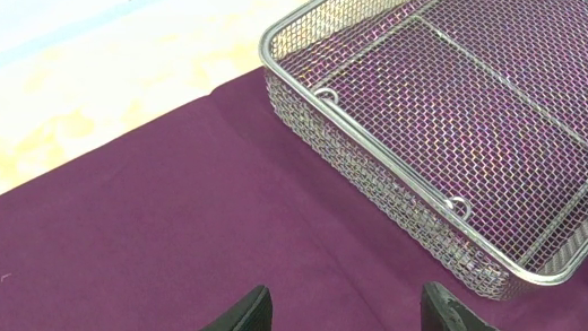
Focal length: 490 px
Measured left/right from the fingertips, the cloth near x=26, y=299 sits 20.3 cm to the left.
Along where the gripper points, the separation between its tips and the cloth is 8.3 cm.
